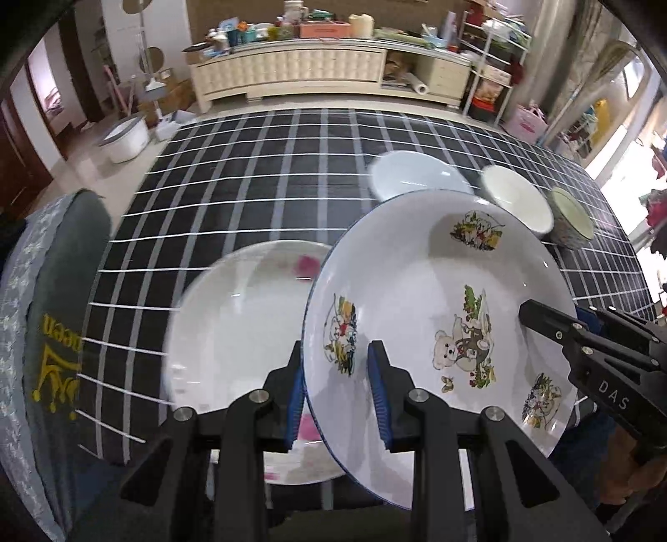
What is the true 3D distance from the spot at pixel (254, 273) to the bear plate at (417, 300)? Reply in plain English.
The direct distance between the spot at pixel (254, 273) and the bear plate at (417, 300) works out to 133 mm.

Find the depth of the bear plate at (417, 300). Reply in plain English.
The camera sees the bear plate at (417, 300) at a depth of 133 mm.

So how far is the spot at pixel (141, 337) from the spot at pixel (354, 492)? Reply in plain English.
The straight-line distance between the spot at pixel (141, 337) and the spot at pixel (354, 492) is 248 mm.

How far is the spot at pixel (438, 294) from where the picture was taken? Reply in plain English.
The distance between the lens and the spot at pixel (438, 294) is 135 mm.

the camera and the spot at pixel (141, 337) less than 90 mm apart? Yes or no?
no

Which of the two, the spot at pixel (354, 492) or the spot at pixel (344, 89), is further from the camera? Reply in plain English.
Comparing the spot at pixel (344, 89) and the spot at pixel (354, 492), the more distant object is the spot at pixel (344, 89).

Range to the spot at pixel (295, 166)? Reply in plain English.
From where the picture was taken, the spot at pixel (295, 166) is about 319 mm away.

